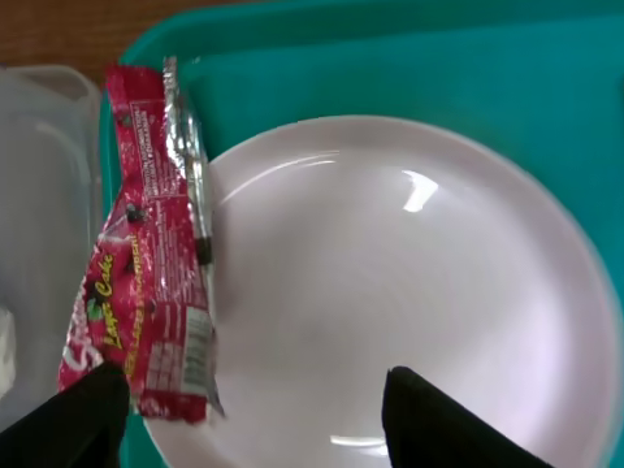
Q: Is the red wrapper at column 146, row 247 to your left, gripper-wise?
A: Yes.
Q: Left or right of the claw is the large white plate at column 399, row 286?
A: Right.
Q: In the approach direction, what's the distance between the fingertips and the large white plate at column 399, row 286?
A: 7.9 cm.
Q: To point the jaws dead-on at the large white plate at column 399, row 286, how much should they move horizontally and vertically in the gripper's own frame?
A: 6.1 cm to the right, 2.5 cm down.
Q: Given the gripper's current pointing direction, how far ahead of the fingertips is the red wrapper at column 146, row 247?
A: 7.6 cm.
